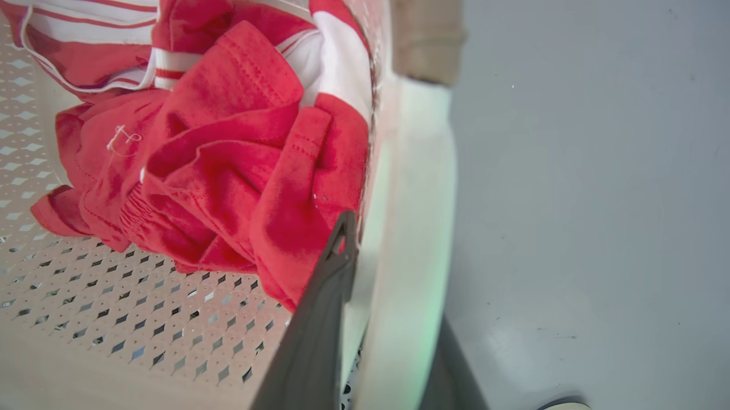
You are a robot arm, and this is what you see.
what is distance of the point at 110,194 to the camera Depth: 20.3 cm.
